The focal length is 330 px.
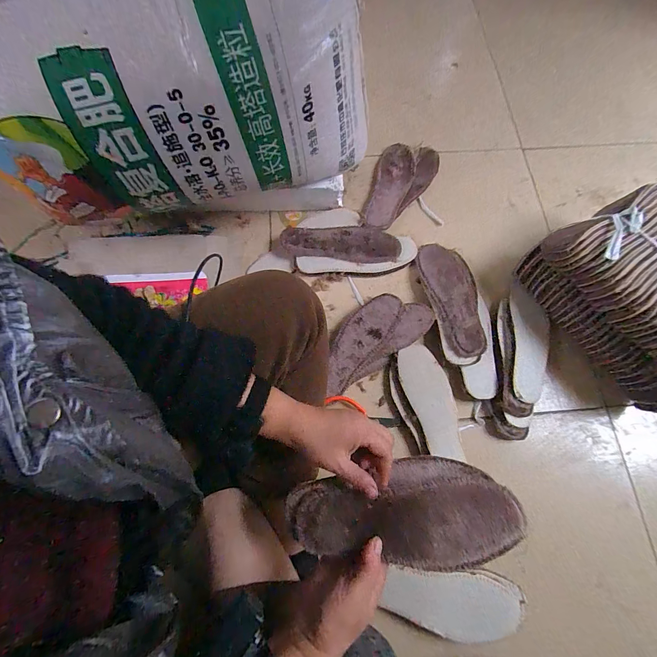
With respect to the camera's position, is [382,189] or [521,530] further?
[382,189]

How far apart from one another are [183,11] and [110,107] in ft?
0.479

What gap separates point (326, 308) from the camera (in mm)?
665

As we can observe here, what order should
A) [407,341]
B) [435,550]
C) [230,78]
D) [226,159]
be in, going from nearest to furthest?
[435,550], [230,78], [226,159], [407,341]

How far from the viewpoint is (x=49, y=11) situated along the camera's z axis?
39.5 centimetres

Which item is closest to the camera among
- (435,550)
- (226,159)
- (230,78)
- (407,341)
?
(435,550)

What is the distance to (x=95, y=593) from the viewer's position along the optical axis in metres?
0.203

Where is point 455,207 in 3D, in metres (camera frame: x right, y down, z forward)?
(0.289, -0.274, 0.749)

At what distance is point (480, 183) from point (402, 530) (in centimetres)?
75.0

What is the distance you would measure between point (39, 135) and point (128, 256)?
10.45 inches

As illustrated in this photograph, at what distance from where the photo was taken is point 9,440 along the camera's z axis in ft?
0.401

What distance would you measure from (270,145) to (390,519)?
0.538m

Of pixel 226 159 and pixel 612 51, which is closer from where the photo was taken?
pixel 226 159

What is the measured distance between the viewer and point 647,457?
58.0 centimetres

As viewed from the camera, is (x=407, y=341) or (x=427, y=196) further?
(x=427, y=196)

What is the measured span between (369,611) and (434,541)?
89 millimetres

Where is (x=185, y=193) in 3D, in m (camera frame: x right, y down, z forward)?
(-0.236, -0.221, 0.542)

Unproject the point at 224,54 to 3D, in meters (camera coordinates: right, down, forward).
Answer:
(-0.132, -0.350, 0.421)

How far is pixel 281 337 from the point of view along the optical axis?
1.420 ft

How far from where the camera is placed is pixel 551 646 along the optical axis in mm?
497

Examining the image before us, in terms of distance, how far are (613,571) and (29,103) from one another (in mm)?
1089

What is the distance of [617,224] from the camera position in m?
0.553

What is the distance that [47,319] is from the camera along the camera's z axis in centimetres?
18.7
